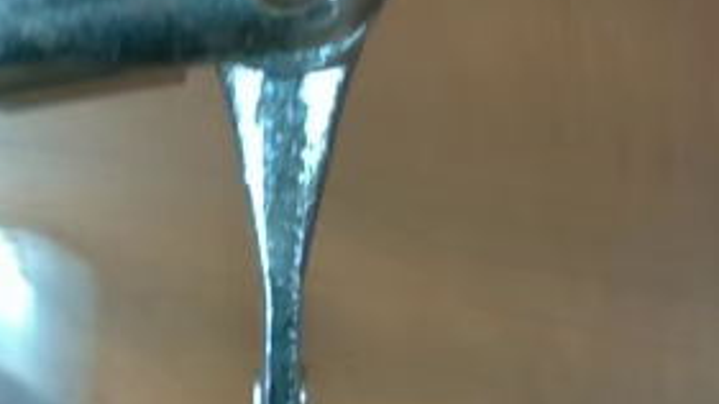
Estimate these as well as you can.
From where this photo was taken, how far away is the spot at pixel [692, 310] (cm)? Answer in a sentence. Answer: The image puts the spot at pixel [692, 310] at a depth of 25.3 cm.
For this image, is the spot at pixel [587, 129] less than 20 cm away from the camera? Answer: No.
What's the distance from my viewpoint to the spot at pixel [172, 103] (cm)? Answer in a sentence. Answer: The spot at pixel [172, 103] sits 26.5 cm from the camera.
